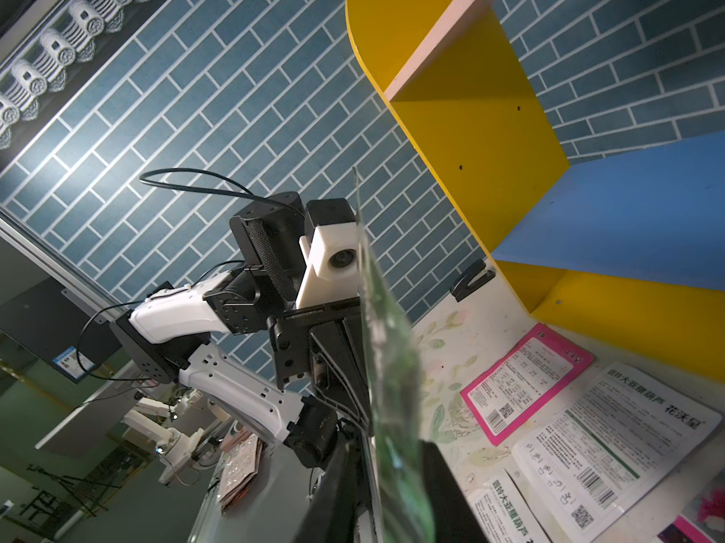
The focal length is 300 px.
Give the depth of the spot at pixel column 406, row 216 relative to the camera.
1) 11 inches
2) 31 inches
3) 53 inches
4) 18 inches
2
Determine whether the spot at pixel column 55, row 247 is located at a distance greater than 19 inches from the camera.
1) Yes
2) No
1
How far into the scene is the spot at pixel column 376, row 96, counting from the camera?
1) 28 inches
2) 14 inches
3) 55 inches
1
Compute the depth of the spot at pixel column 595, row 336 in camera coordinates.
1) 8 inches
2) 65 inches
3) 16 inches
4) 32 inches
3
